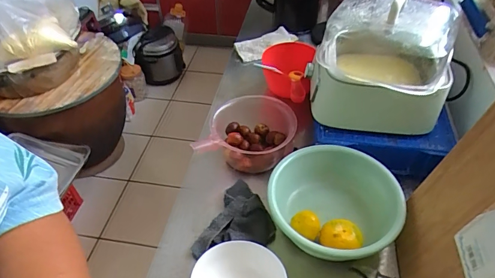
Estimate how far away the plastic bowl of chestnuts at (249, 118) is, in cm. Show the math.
Edges: (190, 144), (293, 143)
Actual span ~ 21.7 cm
Span in the image = sqrt((293 - 190)**2 + (144 - 143)**2) = 103 px
Focal length ~ 360 px
Distance from the camera = focal length * actual span / span in the image = 360 * 21.7 / 103 = 75.8 cm
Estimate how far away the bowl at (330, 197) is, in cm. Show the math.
Edges: (267, 203), (405, 203)
Actual span ~ 24.9 cm
Span in the image = 405 - 267 = 138 px
Distance from the camera = focal length * actual span / span in the image = 360 * 24.9 / 138 = 65.0 cm
